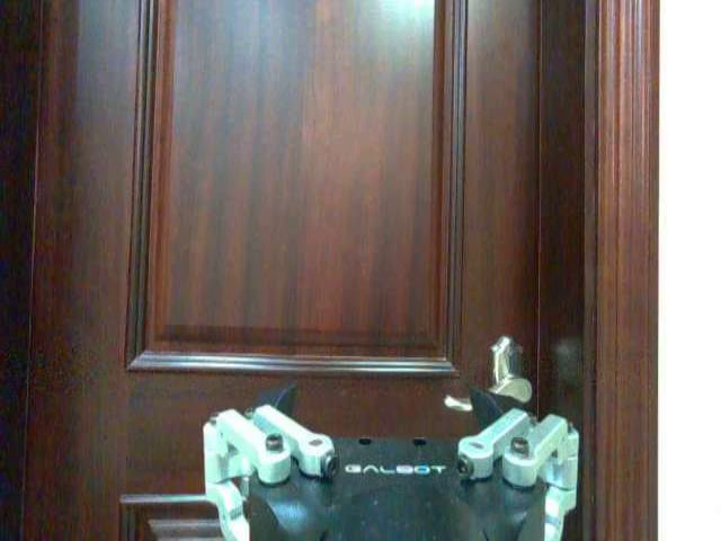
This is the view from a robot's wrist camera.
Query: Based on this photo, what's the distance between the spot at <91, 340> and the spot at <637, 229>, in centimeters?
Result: 64.5 centimeters.
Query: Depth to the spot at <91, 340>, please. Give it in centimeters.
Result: 45.1 centimeters.
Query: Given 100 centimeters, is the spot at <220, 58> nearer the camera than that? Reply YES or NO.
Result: YES.
